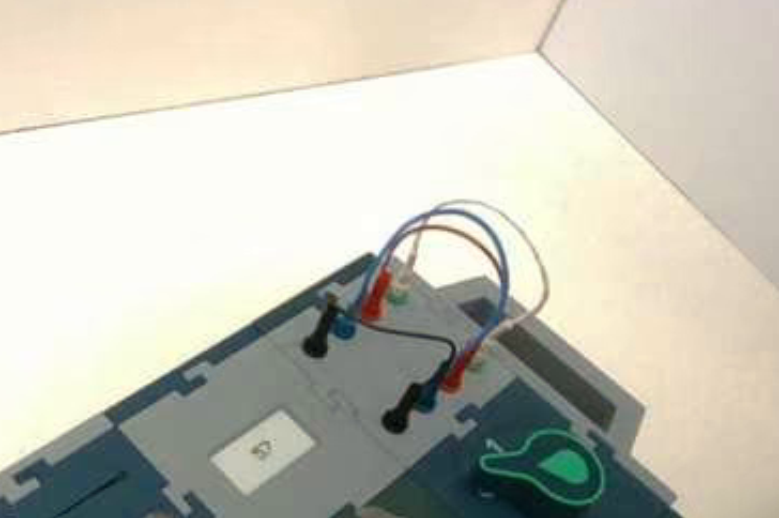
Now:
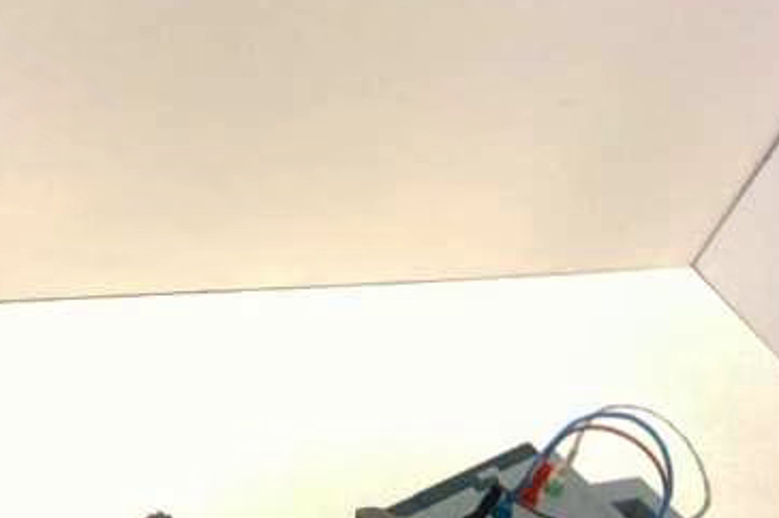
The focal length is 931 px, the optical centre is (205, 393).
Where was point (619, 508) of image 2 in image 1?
[464, 309]
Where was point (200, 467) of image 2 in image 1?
[30, 323]
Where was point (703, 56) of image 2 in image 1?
out of view
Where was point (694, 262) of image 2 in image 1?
[539, 46]
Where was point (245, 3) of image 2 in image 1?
out of view
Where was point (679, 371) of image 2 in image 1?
[525, 163]
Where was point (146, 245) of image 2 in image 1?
out of view
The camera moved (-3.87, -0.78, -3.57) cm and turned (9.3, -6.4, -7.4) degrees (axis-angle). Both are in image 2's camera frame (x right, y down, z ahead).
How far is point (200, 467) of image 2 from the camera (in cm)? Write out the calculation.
Same point in image 1: (30, 323)
Lens distortion: small
Without the rotation = (30, 323) rotated by (-9.3, 6.4, 7.4) degrees = (136, 459)
Shift in x = 136 - 200 = -64 px
Pixels from centre = 136 - 205 = -69 px
Depth = (focal length · move right - pixels from centre · move ahead) / shift = (931 · (-3.87) - (-69) · (-3.57)) / (-64) = (-3602.97 - 246.33) / (-64) = -3849.3 / (-64) = 60.1 cm
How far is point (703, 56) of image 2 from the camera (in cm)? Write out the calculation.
Same point in image 1: out of view, so can't triangulate
Depth ≈ 71.2 cm
